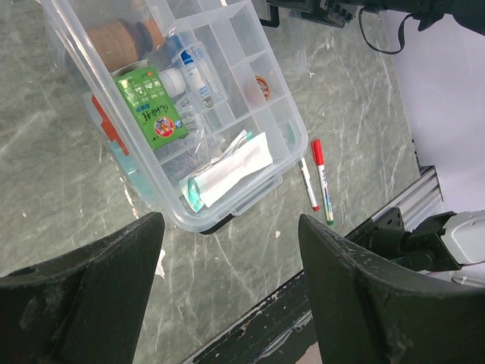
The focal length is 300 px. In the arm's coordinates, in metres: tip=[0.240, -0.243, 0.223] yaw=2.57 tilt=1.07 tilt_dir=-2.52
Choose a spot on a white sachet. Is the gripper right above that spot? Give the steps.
White sachet: at (231, 166)
Going straight down, the gripper lands at: (178, 216)
Error right in the image ≈ 0.048 m
Error up in the image ≈ 0.042 m
Image right, in the arm's axes = (cos(yaw), sin(yaw)) = (cos(2.57), sin(2.57)) = (-0.841, 0.541)
Image up, in the arm's axes = (-sin(yaw), cos(yaw)) = (-0.541, -0.841)
Move = error right × image right + error up × image up = 0.048 × (-0.841, 0.541) + 0.042 × (-0.541, -0.841) = (-0.063, -0.009) m
New position = tip + move = (0.240, -0.243) + (-0.063, -0.009) = (0.177, -0.252) m
Distance to move = √((-0.063)² + (-0.009)²) = 0.064 m
Lined up (within 0.02 m)? 0.064 ≥ 0.02, so no
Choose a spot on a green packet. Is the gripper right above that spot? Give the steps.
Green packet: at (151, 114)
Going straight down, the gripper lands at: (178, 216)
Error right in the image ≈ -0.023 m
Error up in the image ≈ 0.074 m
Image right, in the arm's axes = (cos(yaw), sin(yaw)) = (cos(2.57), sin(2.57)) = (-0.841, 0.541)
Image up, in the arm's axes = (-sin(yaw), cos(yaw)) = (-0.541, -0.841)
Move = error right × image right + error up × image up = -0.023 × (-0.841, 0.541) + 0.074 × (-0.541, -0.841) = (-0.021, -0.075) m
New position = tip + move = (0.240, -0.243) + (-0.021, -0.075) = (0.219, -0.318) m
Distance to move = √((-0.021)² + (-0.075)²) = 0.078 m
Lined up (within 0.02 m)? 0.078 ≥ 0.02, so no
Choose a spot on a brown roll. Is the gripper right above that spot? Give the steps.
Brown roll: at (117, 41)
Going straight down, the gripper lands at: (178, 216)
Error right in the image ≈ -0.035 m
Error up in the image ≈ 0.168 m
Image right, in the arm's axes = (cos(yaw), sin(yaw)) = (cos(2.57), sin(2.57)) = (-0.841, 0.541)
Image up, in the arm's axes = (-sin(yaw), cos(yaw)) = (-0.541, -0.841)
Move = error right × image right + error up × image up = -0.035 × (-0.841, 0.541) + 0.168 × (-0.541, -0.841) = (-0.061, -0.160) m
New position = tip + move = (0.240, -0.243) + (-0.061, -0.160) = (0.179, -0.403) m
Distance to move = √((-0.061)² + (-0.160)²) = 0.171 m
Lined up (within 0.02 m)? 0.171 ≥ 0.02, so no
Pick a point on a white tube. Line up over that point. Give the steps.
White tube: at (199, 70)
Going straight down, the gripper lands at: (178, 216)
Error right in the image ≈ 0.015 m
Error up in the image ≈ 0.119 m
Image right, in the arm's axes = (cos(yaw), sin(yaw)) = (cos(2.57), sin(2.57)) = (-0.841, 0.541)
Image up, in the arm's axes = (-sin(yaw), cos(yaw)) = (-0.541, -0.841)
Move = error right × image right + error up × image up = 0.015 × (-0.841, 0.541) + 0.119 × (-0.541, -0.841) = (-0.077, -0.092) m
New position = tip + move = (0.240, -0.243) + (-0.077, -0.092) = (0.163, -0.335) m
Distance to move = √((-0.077)² + (-0.092)²) = 0.120 m
Already lined up (within 0.02 m)? 0.120 ≥ 0.02, so no
